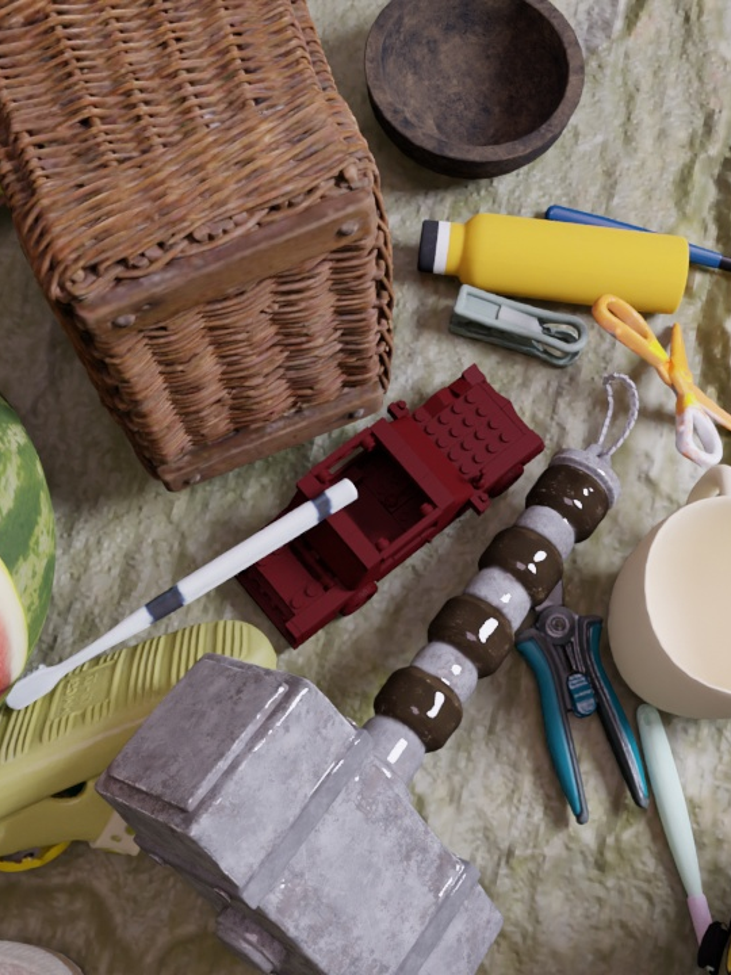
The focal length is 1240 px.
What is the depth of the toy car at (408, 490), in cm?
62.8
